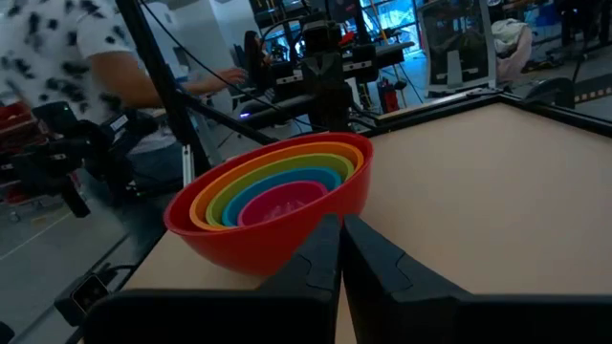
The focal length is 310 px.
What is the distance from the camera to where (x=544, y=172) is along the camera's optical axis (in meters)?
0.401

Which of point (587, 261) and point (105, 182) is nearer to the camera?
point (587, 261)

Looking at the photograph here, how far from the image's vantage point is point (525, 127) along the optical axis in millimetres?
539

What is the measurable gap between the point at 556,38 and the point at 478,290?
441.5 cm

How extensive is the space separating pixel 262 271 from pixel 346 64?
41.1 cm

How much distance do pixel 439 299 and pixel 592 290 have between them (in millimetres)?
297

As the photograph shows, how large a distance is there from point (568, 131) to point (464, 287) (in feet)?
1.227

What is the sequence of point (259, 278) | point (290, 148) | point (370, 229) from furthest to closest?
point (290, 148) → point (259, 278) → point (370, 229)

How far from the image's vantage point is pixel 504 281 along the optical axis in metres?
0.273

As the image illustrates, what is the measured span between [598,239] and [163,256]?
1.826 ft

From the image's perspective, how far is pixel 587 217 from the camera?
0.310 metres

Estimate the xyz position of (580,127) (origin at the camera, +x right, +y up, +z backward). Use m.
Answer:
(0.425, 0.071, -0.476)

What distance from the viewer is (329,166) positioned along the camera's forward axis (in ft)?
1.404

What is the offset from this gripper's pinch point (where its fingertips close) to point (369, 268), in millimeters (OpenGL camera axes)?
(4, -3, 40)

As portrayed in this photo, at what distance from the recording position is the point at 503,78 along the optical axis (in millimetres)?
2040

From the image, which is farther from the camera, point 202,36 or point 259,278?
point 202,36

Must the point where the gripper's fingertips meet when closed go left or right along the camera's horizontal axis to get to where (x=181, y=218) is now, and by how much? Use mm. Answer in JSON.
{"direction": "left", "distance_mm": 157}

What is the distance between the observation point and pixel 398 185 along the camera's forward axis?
1.596 feet

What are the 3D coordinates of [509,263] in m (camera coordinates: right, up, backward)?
(0.190, -0.084, -0.288)

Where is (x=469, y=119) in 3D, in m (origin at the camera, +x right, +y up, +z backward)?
(0.344, 0.113, -0.650)

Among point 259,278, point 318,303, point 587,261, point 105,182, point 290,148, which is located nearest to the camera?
point 318,303

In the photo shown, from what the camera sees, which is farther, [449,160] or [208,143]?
[208,143]

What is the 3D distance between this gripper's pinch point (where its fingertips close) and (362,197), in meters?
0.228

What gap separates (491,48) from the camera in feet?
6.589

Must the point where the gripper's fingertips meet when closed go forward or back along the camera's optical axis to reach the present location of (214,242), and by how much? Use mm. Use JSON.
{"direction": "forward", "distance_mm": 176}

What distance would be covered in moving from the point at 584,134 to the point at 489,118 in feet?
0.605

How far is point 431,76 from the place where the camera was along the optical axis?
227.4 cm
